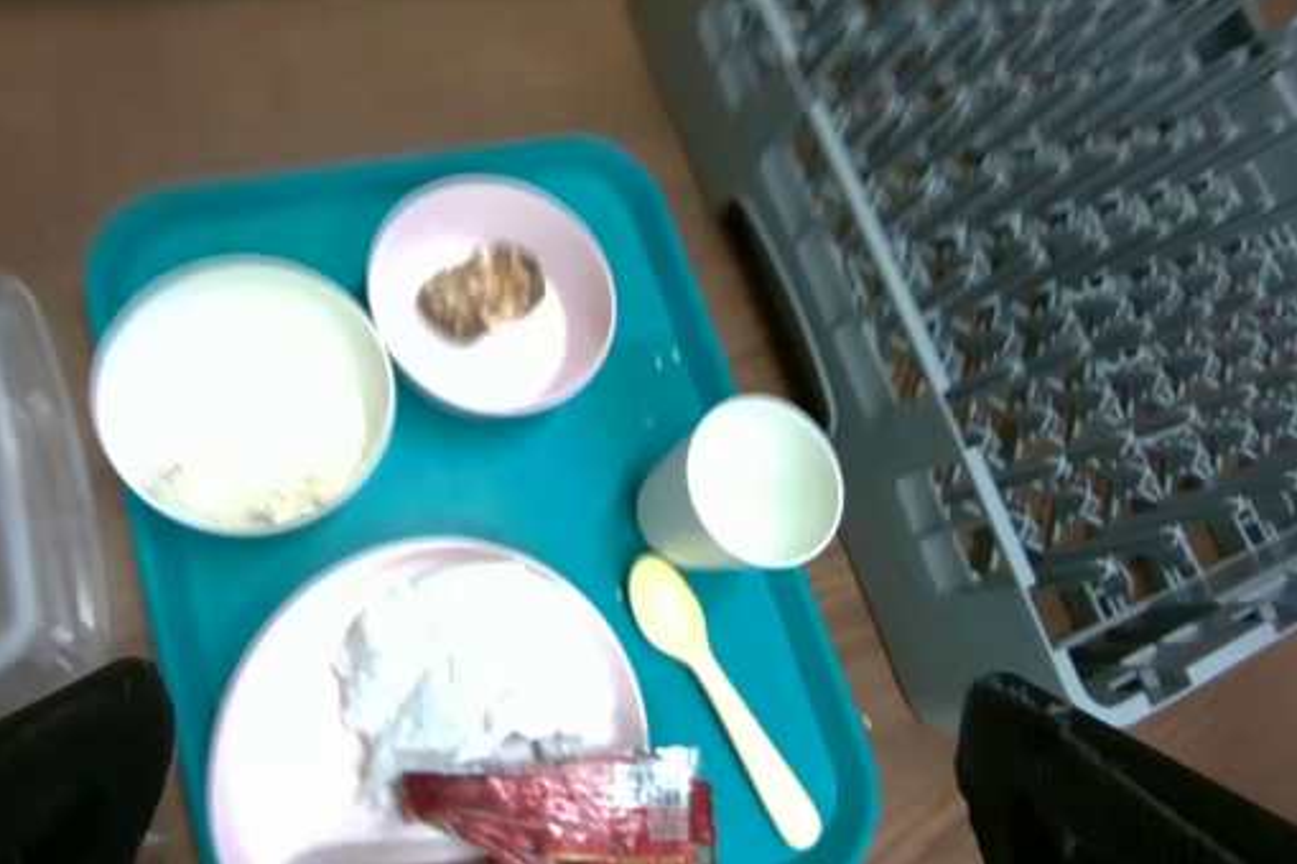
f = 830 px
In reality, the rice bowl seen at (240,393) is 11.9 centimetres wide.
